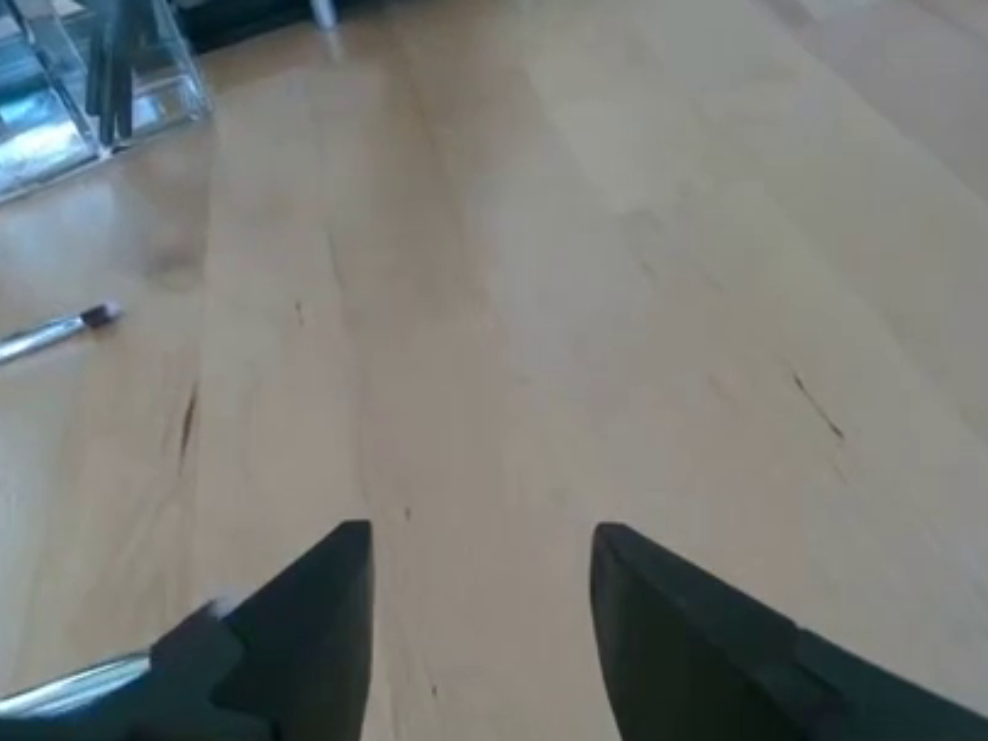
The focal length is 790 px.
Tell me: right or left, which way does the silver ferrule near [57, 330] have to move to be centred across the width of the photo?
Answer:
right
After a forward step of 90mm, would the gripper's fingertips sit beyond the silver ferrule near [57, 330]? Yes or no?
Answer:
no
